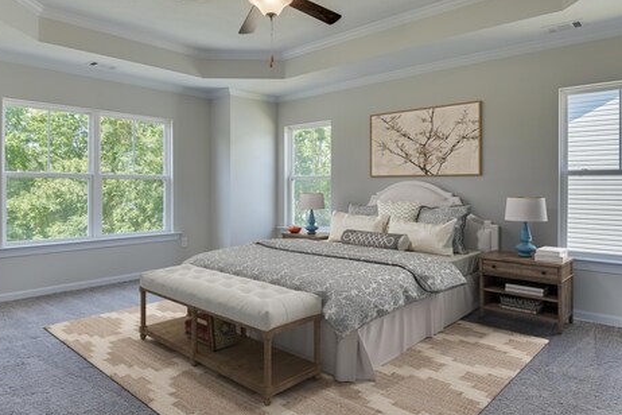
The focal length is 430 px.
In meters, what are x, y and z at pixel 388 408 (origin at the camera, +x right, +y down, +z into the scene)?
(0.43, 1.10, 2.41)

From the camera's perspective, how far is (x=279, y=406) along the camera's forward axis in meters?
2.46

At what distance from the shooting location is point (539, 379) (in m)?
2.74

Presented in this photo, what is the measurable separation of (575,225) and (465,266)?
42.7 inches

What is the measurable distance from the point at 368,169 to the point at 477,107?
1.51 metres

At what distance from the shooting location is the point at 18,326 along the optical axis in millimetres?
3830

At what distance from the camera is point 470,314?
13.3 ft

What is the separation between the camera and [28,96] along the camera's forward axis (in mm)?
4657

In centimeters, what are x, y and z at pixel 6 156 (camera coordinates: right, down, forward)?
(-317, -53, 459)

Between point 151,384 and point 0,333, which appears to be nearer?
point 151,384

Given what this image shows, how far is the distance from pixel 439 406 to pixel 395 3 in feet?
10.6

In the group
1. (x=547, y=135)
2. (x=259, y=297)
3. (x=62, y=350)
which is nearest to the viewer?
(x=259, y=297)

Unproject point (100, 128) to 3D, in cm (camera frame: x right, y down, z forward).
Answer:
(-251, -95, 521)

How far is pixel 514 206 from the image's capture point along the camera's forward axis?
145 inches

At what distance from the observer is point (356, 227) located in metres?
4.58

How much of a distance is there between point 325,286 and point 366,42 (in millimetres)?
2798

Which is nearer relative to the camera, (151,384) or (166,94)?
(151,384)

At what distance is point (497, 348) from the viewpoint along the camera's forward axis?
3236mm

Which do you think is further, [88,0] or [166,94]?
[166,94]

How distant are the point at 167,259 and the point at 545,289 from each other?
4529mm

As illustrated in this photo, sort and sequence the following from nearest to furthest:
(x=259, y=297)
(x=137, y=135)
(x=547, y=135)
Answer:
(x=259, y=297), (x=547, y=135), (x=137, y=135)

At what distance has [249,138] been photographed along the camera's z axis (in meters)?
6.07

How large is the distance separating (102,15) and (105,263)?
9.28ft
